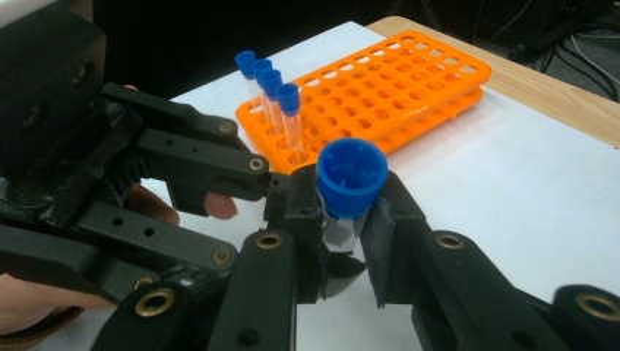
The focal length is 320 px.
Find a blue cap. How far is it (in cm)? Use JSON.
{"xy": [351, 165], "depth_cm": 9.5}
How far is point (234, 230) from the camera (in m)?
0.29
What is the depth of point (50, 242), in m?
0.09
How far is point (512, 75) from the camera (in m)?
0.41
